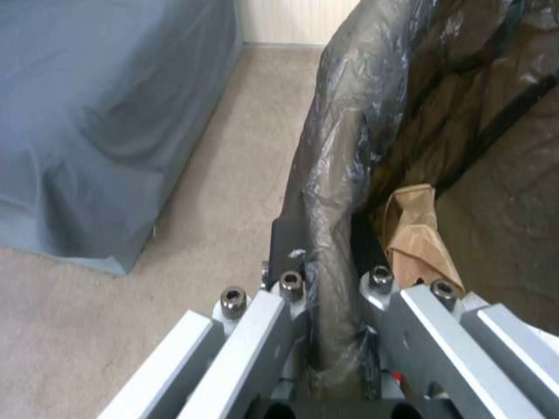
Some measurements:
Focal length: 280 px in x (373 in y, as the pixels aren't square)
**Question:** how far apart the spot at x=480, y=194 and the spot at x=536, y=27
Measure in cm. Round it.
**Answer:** 10

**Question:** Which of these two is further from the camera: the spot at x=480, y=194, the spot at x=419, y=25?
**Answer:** spot at x=480, y=194

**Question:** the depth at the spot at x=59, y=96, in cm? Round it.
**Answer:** 43

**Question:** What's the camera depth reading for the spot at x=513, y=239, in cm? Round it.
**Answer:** 22

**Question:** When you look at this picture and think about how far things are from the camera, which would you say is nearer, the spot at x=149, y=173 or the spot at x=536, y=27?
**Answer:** spot at x=536, y=27

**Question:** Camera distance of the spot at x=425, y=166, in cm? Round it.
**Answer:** 24

